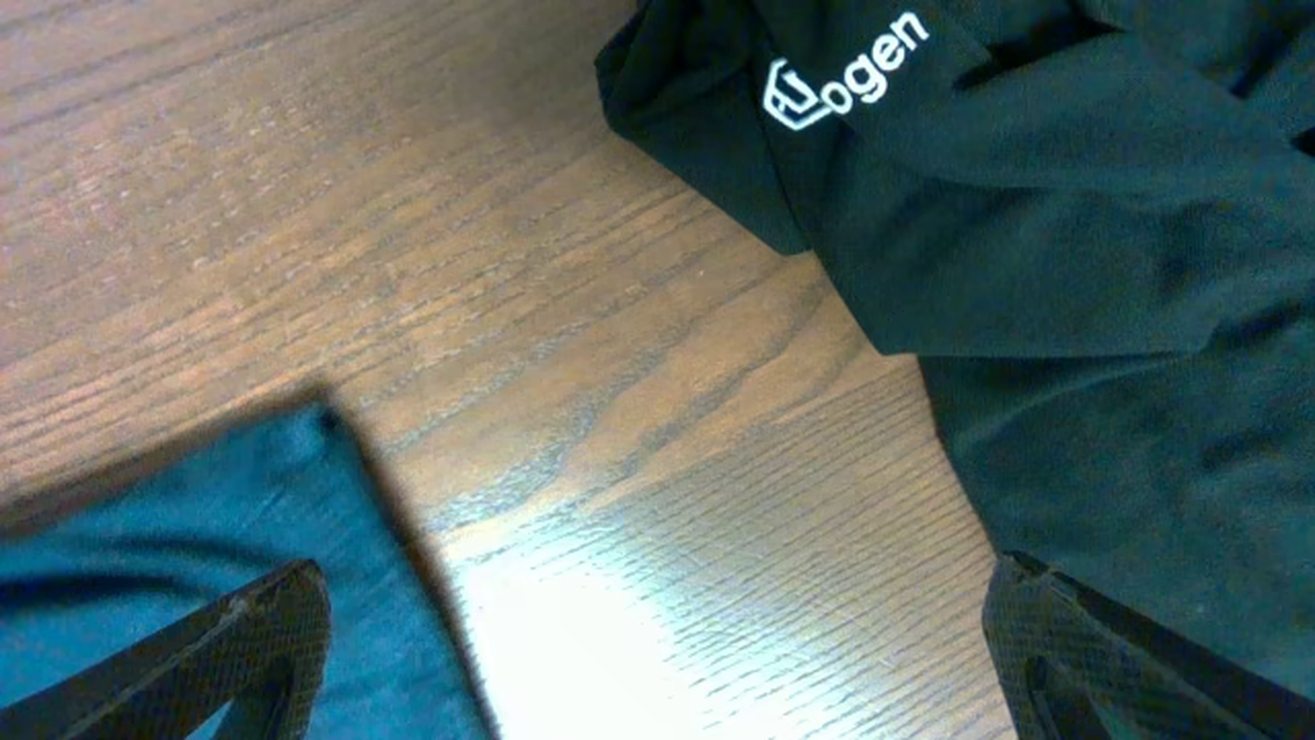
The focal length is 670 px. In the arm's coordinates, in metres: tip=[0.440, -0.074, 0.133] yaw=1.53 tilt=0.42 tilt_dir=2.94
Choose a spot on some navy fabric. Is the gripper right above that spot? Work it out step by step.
Navy fabric: at (261, 504)
Going straight down, the gripper lands at: (624, 461)
Error right in the image ≈ -0.125 m
Error up in the image ≈ -0.014 m
Image right, in the arm's axes = (cos(yaw), sin(yaw)) = (cos(1.53), sin(1.53)) = (0.041, 0.999)
Image up, in the arm's axes = (-sin(yaw), cos(yaw)) = (-0.999, 0.041)
Move = error right × image right + error up × image up = -0.125 × (0.041, 0.999) + (-0.014) × (-0.999, 0.041) = (0.009, -0.125) m
Target = tip + move = (0.440, -0.074) + (0.009, -0.125) = (0.449, -0.199) m
Distance to move = √(0.009² + (-0.125)²) = 0.125 m
Lined up (within 0.02 m)? 0.125 ≥ 0.02, so no
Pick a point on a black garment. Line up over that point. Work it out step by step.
Black garment: at (1048, 208)
Going straight down, the gripper lands at: (624, 461)
Error right in the image ≈ 0.132 m
Error up in the image ≈ 0.083 m
Image right, in the arm's axes = (cos(yaw), sin(yaw)) = (cos(1.53), sin(1.53)) = (0.041, 0.999)
Image up, in the arm's axes = (-sin(yaw), cos(yaw)) = (-0.999, 0.041)
Move = error right × image right + error up × image up = 0.132 × (0.041, 0.999) + 0.083 × (-0.999, 0.041) = (-0.078, 0.135) m
Target = tip + move = (0.440, -0.074) + (-0.078, 0.135) = (0.362, 0.061) m
Distance to move = √((-0.078)² + 0.135²) = 0.156 m
Lined up before the move (within 0.02 m)? 0.156 ≥ 0.02, so no
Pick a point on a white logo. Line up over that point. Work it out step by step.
White logo: at (796, 105)
Going straight down, the gripper lands at: (624, 461)
Error right in the image ≈ 0.050 m
Error up in the image ≈ 0.112 m
Image right, in the arm's axes = (cos(yaw), sin(yaw)) = (cos(1.53), sin(1.53)) = (0.041, 0.999)
Image up, in the arm's axes = (-sin(yaw), cos(yaw)) = (-0.999, 0.041)
Move = error right × image right + error up × image up = 0.050 × (0.041, 0.999) + 0.112 × (-0.999, 0.041) = (-0.110, 0.055) m
Target = tip + move = (0.440, -0.074) + (-0.110, 0.055) = (0.330, -0.019) m
Distance to move = √((-0.110)² + 0.055²) = 0.123 m
Lined up before the move (within 0.02 m)? 0.123 ≥ 0.02, so no
